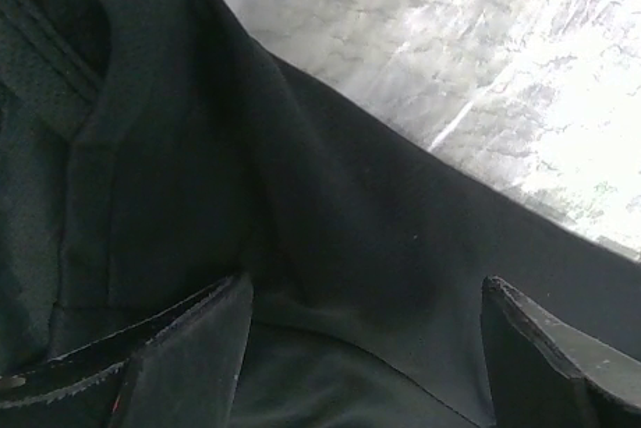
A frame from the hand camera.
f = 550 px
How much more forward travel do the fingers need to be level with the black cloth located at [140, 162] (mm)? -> 7 mm
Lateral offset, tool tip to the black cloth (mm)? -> left by 49 mm
